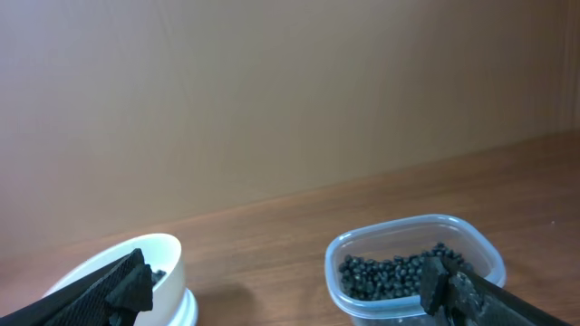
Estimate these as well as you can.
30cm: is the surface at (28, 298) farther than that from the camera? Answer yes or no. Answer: yes
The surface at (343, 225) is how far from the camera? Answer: 49.3cm
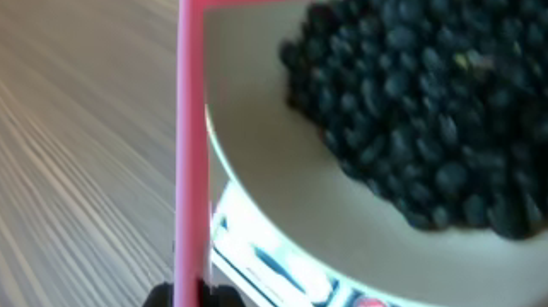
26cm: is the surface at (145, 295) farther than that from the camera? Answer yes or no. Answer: yes
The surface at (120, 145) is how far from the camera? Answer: 35.2cm
